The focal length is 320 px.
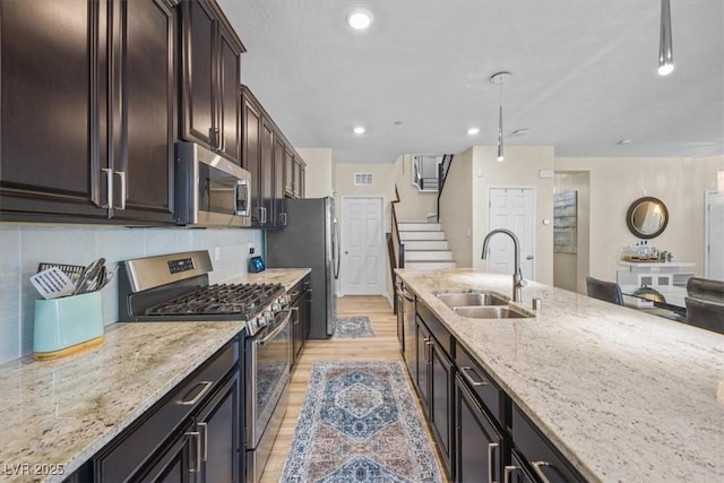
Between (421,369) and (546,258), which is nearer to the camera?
(421,369)

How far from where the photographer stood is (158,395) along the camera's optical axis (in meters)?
0.87

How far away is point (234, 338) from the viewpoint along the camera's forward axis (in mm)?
1506

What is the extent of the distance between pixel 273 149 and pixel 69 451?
2.97 m

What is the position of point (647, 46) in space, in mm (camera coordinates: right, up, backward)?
(2248, 1531, -2494)

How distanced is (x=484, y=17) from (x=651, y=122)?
371 centimetres

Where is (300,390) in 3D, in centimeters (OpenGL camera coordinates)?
(-53, -128, -272)

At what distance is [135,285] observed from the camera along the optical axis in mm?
1590

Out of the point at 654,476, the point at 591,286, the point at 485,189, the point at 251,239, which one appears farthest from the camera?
the point at 485,189

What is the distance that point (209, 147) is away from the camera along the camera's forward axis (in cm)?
173

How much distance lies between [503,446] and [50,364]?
1493 millimetres

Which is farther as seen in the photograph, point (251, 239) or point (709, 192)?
point (709, 192)

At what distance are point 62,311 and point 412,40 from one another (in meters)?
2.60

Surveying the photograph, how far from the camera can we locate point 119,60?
43.2 inches

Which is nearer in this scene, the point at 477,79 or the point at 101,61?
the point at 101,61

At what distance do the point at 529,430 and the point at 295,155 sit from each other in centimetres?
416

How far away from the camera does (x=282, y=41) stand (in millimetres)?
2393

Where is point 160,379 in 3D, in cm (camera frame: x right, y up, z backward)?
(-60, -41, -94)

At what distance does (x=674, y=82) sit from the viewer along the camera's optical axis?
3.11 metres

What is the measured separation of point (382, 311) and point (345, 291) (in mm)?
1493

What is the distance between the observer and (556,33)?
232 centimetres

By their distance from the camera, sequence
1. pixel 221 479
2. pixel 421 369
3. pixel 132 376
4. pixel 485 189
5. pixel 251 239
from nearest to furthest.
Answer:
pixel 132 376
pixel 221 479
pixel 421 369
pixel 251 239
pixel 485 189

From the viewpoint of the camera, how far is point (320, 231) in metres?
3.89
